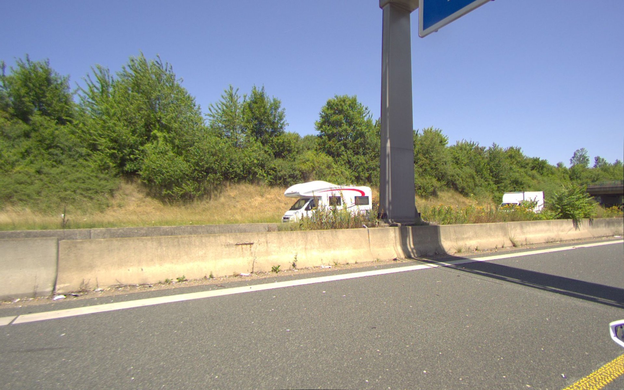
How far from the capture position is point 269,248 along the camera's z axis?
6521 millimetres

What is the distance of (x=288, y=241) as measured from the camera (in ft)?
22.1

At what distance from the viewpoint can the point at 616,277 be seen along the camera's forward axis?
6.35m

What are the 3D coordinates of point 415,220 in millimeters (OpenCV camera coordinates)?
(2864, 624, 9061)

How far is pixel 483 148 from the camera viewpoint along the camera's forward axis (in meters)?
59.0

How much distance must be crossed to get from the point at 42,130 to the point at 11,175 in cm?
467

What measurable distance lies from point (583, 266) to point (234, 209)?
25537mm

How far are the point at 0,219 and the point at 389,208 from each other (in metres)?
22.3

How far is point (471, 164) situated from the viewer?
189 feet

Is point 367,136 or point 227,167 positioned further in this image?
point 367,136

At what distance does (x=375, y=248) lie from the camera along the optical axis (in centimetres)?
784

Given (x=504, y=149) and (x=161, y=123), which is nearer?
(x=161, y=123)

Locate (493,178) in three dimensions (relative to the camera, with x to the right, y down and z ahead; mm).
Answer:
(32823, -3356, 58731)

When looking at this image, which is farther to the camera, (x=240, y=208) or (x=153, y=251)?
(x=240, y=208)

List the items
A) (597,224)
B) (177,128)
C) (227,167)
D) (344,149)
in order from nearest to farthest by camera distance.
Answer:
(597,224) → (177,128) → (227,167) → (344,149)

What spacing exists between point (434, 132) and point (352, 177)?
22.7 metres

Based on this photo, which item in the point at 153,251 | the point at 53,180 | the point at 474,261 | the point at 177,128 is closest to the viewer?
the point at 153,251

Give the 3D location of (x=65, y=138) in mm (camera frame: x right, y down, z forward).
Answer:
(-20616, -4705, 26527)

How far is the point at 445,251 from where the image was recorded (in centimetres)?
873

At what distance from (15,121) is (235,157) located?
58.6 feet

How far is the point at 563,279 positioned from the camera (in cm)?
614

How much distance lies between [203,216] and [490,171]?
5073 cm

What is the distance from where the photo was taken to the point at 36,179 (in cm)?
2387
